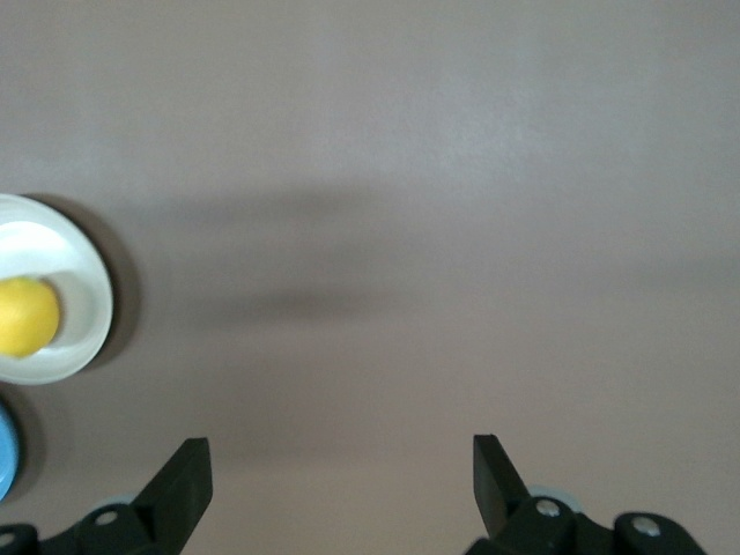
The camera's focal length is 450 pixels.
| the lemon horizontal side vs hand | left |
| the lemon height off gripper centerline, wrist view | 0.6 cm up |
| the lemon camera depth | 42.3 cm |
